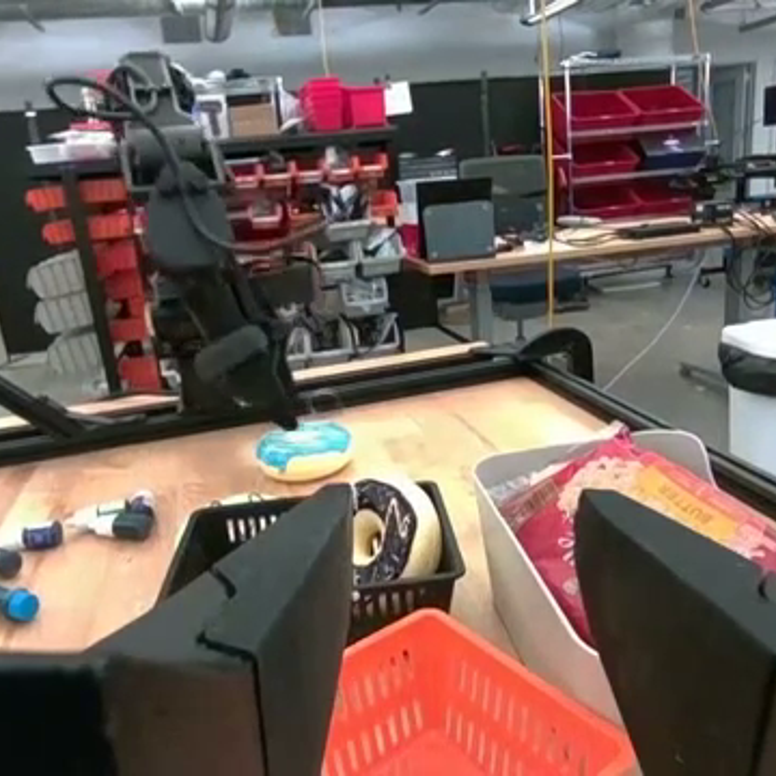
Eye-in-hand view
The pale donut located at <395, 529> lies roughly 259 millimeters from the fingertips.
